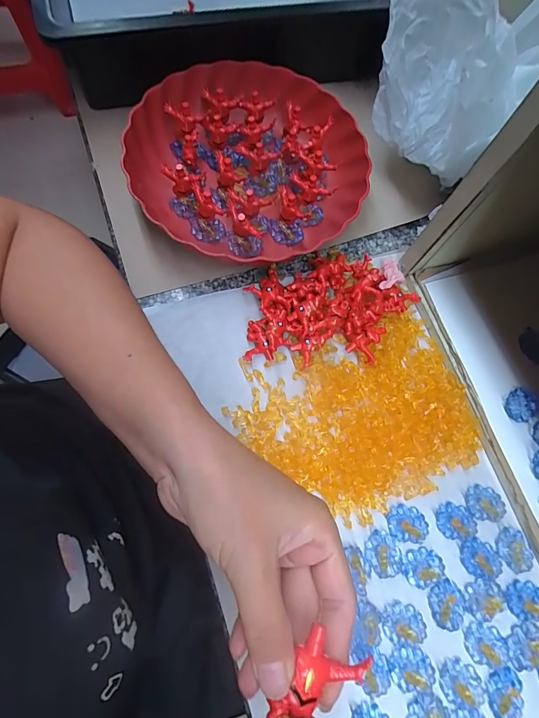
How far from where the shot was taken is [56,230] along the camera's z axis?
0.252 metres

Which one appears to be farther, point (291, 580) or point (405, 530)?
point (405, 530)

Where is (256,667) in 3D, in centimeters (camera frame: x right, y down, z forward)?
(-0.5, 12.2, 15.1)

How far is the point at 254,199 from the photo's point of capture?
0.366 meters

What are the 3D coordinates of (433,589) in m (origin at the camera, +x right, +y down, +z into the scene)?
(0.141, 0.198, 0.326)

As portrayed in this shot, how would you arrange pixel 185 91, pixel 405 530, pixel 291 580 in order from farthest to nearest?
pixel 185 91, pixel 405 530, pixel 291 580

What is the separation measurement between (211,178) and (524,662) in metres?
0.545

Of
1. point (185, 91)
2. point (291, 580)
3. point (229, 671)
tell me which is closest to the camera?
point (291, 580)

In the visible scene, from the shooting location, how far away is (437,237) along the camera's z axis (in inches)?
13.37

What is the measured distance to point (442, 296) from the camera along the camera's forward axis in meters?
0.390

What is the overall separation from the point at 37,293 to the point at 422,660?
39.4 cm

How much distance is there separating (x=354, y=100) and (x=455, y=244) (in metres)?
0.280

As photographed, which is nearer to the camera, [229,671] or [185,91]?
[229,671]

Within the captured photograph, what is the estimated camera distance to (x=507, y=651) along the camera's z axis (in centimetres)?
31.7

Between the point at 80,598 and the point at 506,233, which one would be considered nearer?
the point at 80,598

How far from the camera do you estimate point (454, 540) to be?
341 millimetres

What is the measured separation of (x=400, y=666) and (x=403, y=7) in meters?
0.558

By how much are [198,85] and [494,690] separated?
2.105 feet

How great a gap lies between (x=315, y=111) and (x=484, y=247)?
23.7 centimetres

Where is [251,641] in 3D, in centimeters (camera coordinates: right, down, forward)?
(-0.7, 11.1, 14.9)

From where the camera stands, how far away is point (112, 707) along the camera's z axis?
9.48 inches

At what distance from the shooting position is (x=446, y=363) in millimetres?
383

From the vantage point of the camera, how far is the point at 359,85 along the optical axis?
1.608 ft
